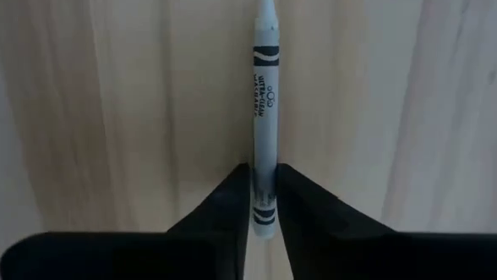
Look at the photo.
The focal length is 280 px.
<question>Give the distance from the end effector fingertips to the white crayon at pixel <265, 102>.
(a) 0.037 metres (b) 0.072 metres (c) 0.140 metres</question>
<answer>(a)</answer>
